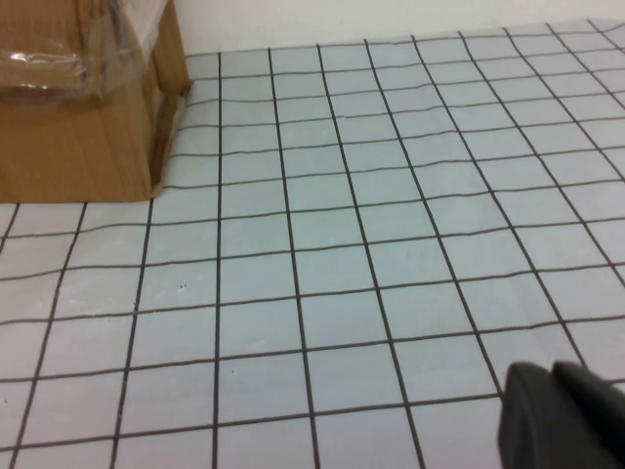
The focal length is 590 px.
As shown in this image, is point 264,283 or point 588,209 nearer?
point 264,283

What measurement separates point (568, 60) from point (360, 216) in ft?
1.05

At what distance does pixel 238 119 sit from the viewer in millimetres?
515

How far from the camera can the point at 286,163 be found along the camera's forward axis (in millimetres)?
470

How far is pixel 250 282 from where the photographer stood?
0.38 m

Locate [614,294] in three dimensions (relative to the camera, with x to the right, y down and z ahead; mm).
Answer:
(187, 29, 368)

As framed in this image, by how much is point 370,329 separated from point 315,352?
36 millimetres

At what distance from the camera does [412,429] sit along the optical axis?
303mm

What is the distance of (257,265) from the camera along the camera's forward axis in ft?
1.27

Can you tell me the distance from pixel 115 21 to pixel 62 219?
15.2 centimetres

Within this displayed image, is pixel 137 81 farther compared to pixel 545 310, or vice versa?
pixel 137 81

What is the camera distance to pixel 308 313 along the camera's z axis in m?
0.36

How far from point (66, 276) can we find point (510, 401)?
33.0 centimetres

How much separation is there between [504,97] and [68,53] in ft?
1.23

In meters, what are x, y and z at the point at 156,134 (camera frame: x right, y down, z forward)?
(-0.119, -0.087, 0.461)

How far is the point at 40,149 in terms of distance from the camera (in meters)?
0.39

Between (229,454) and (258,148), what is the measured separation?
0.27 metres

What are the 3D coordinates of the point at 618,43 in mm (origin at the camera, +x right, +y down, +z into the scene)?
(319, -210, 616)

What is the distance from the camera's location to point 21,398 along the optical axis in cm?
31.7

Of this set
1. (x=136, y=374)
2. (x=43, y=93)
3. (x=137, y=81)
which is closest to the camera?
(x=136, y=374)

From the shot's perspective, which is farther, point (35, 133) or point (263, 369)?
point (35, 133)

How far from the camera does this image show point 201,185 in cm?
44.9

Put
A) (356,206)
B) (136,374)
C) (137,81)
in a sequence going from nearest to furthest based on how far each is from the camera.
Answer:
(136,374), (137,81), (356,206)
